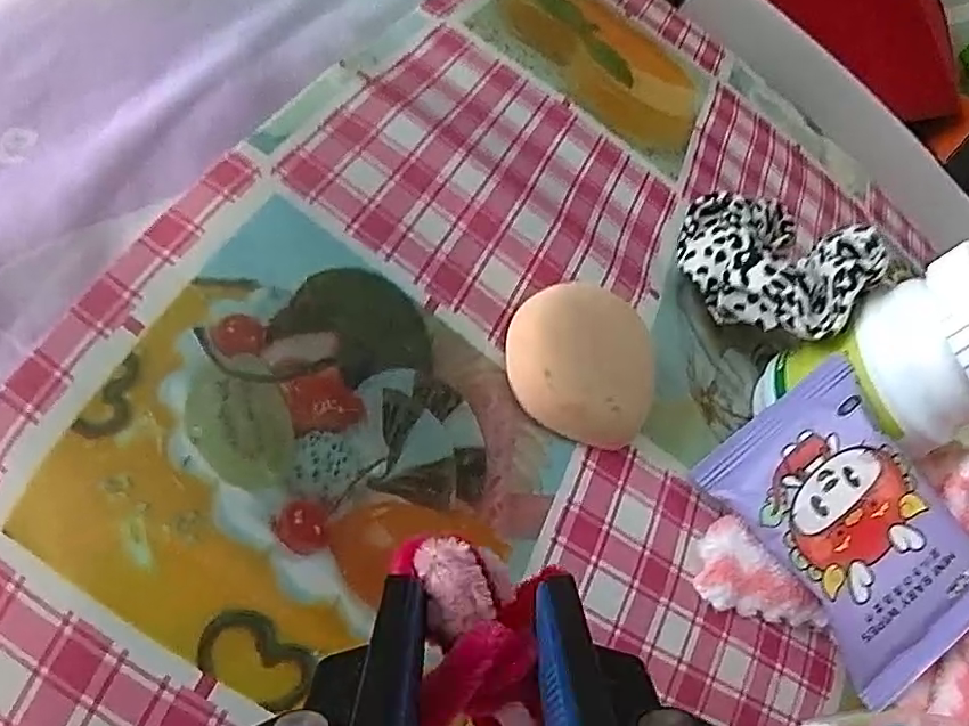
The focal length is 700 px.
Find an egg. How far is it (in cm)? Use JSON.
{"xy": [579, 364], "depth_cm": 19.5}
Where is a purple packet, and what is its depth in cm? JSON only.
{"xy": [863, 533], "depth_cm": 18.9}
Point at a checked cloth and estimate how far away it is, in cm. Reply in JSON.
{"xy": [454, 149], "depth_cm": 22.7}
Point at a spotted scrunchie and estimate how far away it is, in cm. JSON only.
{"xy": [768, 275], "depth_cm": 21.3}
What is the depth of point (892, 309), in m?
0.194
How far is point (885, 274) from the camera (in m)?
0.203
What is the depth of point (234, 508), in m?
0.150
